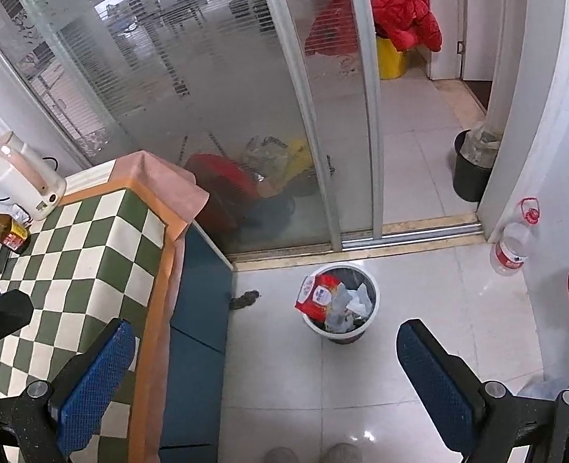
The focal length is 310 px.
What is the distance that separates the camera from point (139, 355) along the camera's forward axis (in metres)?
0.58

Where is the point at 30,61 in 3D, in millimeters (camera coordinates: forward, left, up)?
(543, 673, 465)

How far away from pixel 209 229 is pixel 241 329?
423 mm

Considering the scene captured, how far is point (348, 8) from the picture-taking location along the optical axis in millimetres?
543

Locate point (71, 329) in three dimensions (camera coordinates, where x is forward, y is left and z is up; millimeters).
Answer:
(474, 400, -187)

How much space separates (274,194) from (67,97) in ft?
2.40

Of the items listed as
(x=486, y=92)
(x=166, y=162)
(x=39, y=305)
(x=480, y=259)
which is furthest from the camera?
(x=486, y=92)

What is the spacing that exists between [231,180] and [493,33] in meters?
2.01

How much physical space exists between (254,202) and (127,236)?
0.53 meters

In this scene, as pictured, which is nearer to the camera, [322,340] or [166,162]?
[166,162]

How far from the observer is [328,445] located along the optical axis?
2.945ft

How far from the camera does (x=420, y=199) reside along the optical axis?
1362 mm

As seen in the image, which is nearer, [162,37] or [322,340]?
[162,37]

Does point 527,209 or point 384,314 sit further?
point 384,314

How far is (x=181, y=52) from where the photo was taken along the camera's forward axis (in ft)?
2.02

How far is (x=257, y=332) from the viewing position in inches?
47.11

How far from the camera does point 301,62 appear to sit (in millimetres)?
621

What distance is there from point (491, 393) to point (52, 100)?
1034 mm

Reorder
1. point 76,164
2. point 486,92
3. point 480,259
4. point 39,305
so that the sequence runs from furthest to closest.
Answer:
point 486,92 > point 480,259 > point 76,164 > point 39,305

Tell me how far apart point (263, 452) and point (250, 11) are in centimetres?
130.2

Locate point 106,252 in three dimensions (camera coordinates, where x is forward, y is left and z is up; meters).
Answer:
(0.558, 0.355, -0.043)

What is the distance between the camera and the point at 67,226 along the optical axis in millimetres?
641

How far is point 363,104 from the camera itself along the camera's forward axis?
768mm
